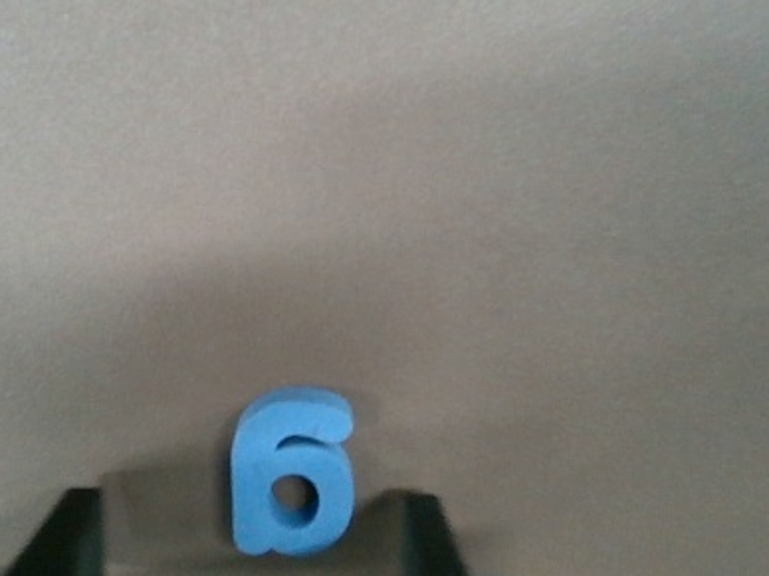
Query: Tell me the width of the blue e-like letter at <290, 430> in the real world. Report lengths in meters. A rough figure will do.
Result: About 0.02 m
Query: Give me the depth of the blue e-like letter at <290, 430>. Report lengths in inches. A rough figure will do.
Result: About 6 in
